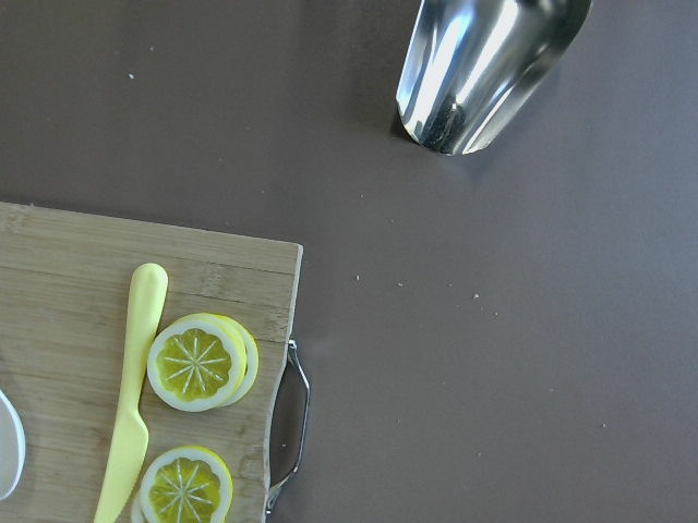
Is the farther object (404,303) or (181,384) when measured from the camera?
(404,303)

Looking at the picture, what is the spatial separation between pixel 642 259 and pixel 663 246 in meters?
0.017

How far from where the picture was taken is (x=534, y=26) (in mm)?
316

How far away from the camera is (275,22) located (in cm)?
34.4

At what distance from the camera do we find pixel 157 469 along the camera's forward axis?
31.4 centimetres

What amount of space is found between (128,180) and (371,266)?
175 mm

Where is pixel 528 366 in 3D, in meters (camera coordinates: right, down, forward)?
(0.120, 0.072, 0.340)

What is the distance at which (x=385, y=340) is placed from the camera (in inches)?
13.43

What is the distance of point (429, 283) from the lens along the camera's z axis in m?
0.341

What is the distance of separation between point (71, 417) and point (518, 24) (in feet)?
1.246

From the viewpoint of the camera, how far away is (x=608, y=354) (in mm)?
339

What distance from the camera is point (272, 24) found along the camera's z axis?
0.344m

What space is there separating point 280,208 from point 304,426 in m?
0.147

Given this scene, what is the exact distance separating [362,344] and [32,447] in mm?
223

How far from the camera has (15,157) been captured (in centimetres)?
34.4

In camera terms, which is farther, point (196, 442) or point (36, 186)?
point (36, 186)

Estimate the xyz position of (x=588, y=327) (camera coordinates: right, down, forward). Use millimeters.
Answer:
(160, 46, 340)

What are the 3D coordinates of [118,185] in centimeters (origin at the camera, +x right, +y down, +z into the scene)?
(-15.8, -5.0, 34.3)

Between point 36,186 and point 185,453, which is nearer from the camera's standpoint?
point 185,453

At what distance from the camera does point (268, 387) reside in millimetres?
325

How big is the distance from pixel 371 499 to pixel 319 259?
166 millimetres
